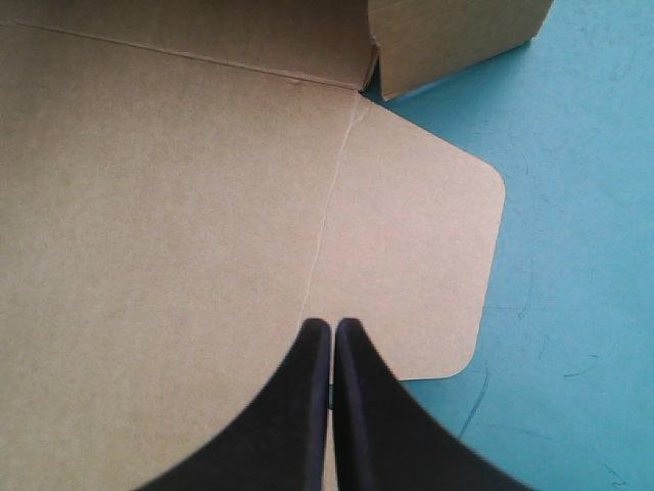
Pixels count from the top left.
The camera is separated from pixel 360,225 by 293 mm.
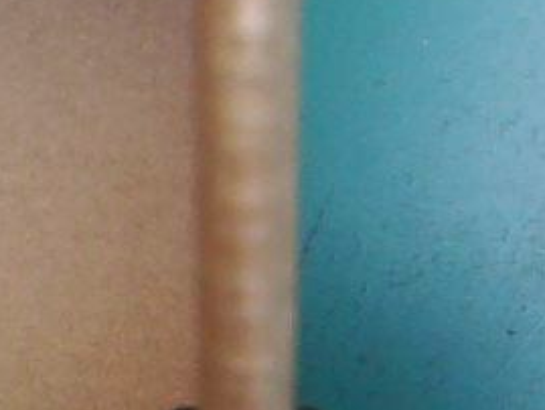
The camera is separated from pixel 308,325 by 369 mm.
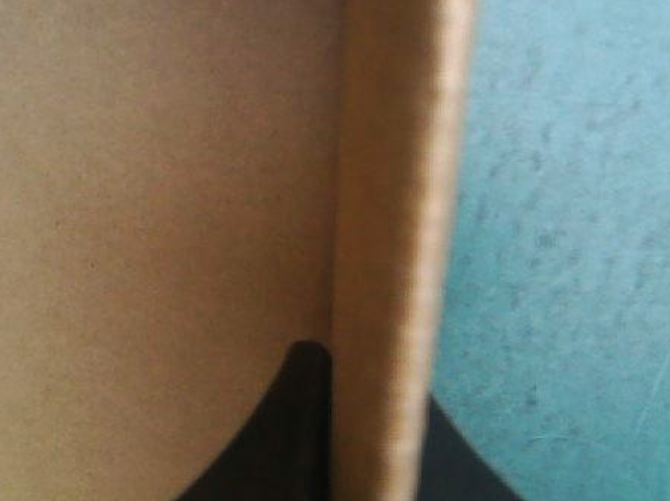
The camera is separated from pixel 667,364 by 184 mm.
